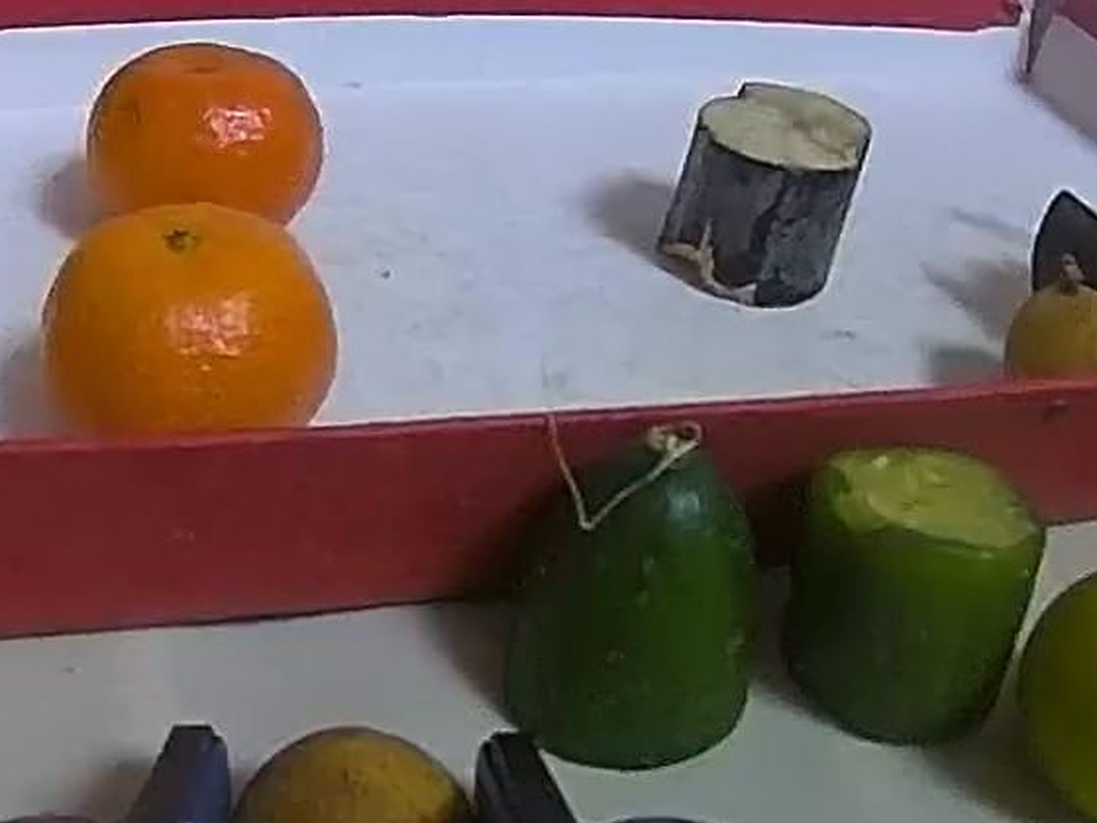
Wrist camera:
Give the depth of the dark green fruit at [646, 578] relative to the camera. (Unit: millimetres) Tell me briefly.
Answer:
That's 173 mm.
For a two-finger grasp, how wide is the dark green fruit at [646, 578], in millimetres? Tell me briefly.
Answer:
About 29 mm.
